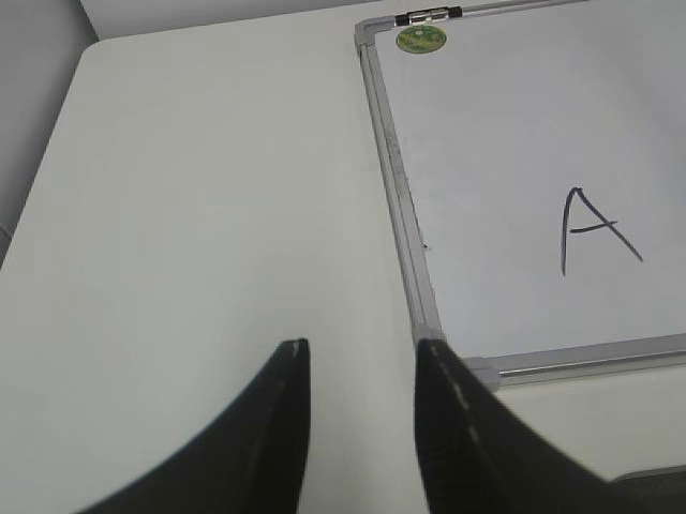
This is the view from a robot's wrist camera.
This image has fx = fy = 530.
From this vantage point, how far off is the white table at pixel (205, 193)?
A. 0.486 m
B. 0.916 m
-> A
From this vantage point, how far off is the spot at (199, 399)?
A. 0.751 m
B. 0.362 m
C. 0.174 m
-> B
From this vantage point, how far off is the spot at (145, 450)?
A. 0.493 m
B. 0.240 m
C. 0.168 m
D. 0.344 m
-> D
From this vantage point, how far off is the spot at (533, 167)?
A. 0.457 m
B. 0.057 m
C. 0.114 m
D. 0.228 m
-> A
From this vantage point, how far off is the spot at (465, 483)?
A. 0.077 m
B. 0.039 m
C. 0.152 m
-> A
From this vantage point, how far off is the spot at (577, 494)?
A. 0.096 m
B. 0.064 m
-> B
